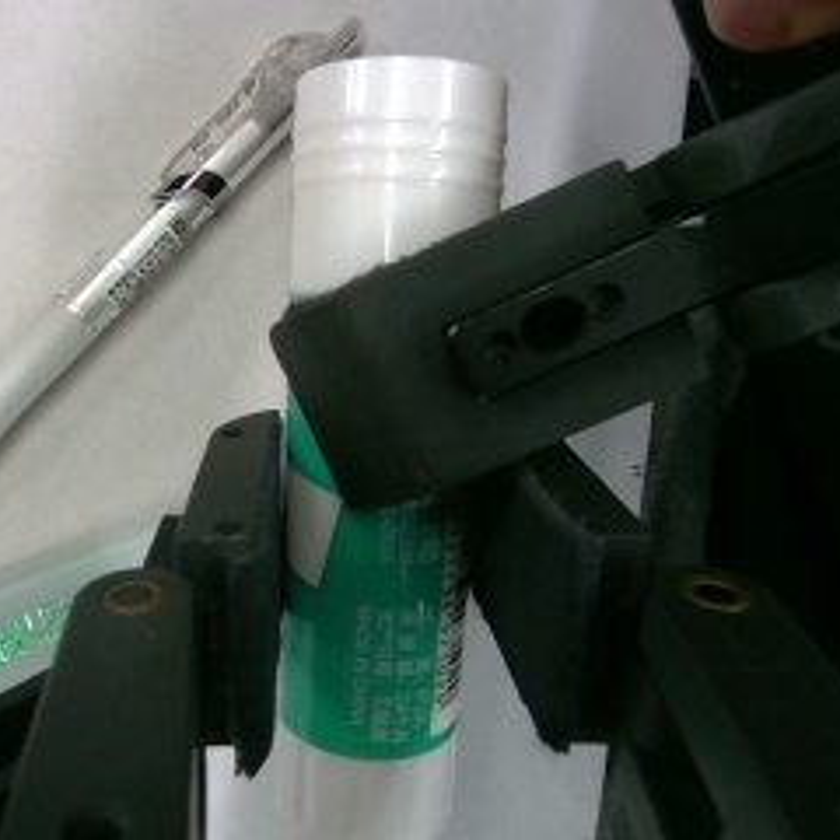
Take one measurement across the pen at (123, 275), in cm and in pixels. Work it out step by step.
Real size ≈ 1.2 cm
Opposite edges: (99, 253), (140, 290)
Size in the image = √((140 - 99)² + (290 - 253)²) = 55 px
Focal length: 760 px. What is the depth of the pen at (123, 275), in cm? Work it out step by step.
Depth = focal length · real size / size in the image = 760 · 1.2 / 55 = 16.6 cm
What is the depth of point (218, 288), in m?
0.170
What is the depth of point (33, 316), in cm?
16.1
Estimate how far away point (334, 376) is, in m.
0.079
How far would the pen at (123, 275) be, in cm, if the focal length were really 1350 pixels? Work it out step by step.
Depth = focal length · real size / size in the image = 1350 · 1.2 / 55 = 29.5 cm
